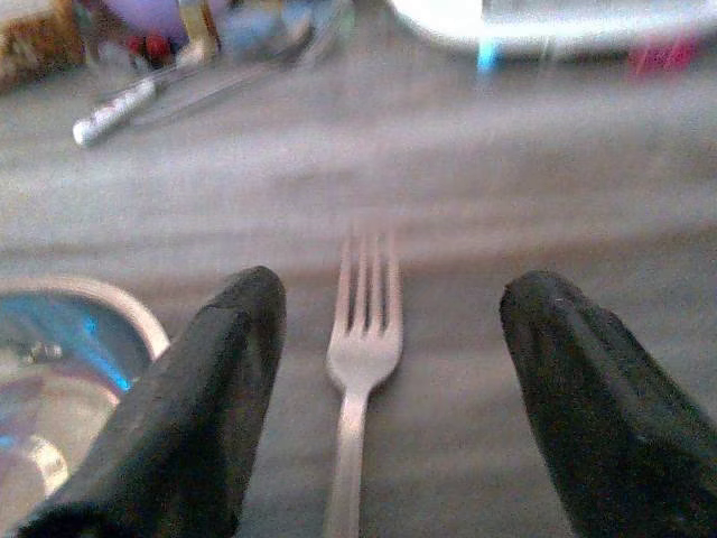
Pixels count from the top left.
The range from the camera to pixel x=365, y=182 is 0.20 metres.
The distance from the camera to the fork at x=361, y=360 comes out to 0.13 metres.
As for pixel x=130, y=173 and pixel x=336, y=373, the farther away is pixel x=130, y=173.
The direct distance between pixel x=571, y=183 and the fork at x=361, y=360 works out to 0.12 metres.
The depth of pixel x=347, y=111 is 0.25 metres.
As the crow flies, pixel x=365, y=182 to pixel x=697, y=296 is 0.13 metres.
